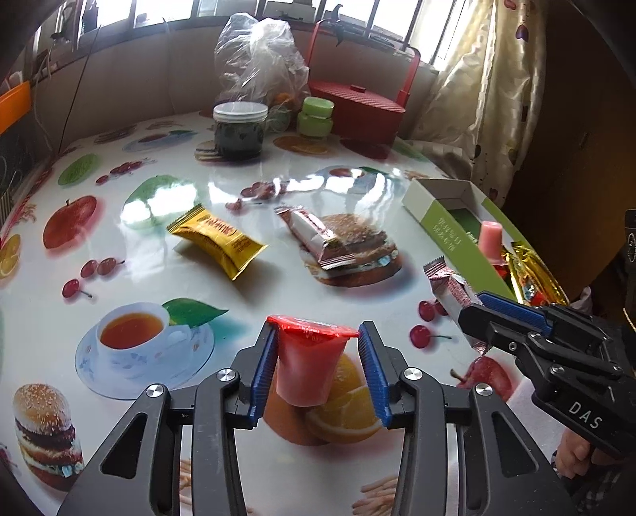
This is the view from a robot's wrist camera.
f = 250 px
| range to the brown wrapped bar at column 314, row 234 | 19 cm |
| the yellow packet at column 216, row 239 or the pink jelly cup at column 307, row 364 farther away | the yellow packet |
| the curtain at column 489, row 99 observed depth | 44 cm |
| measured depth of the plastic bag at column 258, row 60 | 26 cm |
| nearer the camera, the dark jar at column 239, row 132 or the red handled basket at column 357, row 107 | the dark jar |
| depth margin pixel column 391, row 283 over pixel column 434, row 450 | 15 cm |
